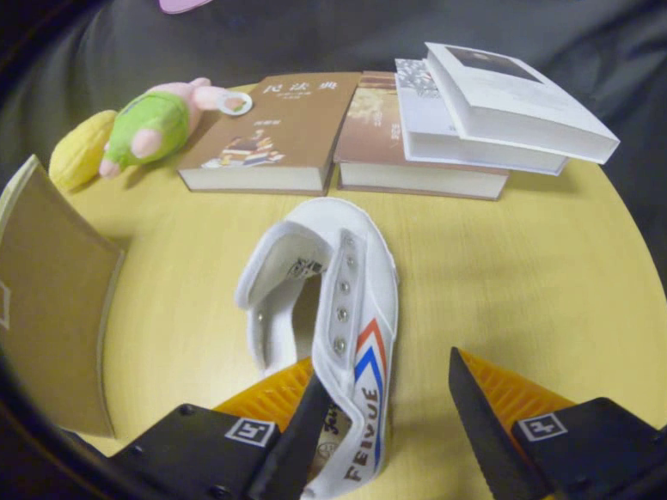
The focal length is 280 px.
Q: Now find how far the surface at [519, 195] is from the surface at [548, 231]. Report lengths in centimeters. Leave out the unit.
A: 6.2
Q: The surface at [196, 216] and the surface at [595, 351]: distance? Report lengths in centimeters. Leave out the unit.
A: 42.6
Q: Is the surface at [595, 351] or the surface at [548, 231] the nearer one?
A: surface at [595, 351]
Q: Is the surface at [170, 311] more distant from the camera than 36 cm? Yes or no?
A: no
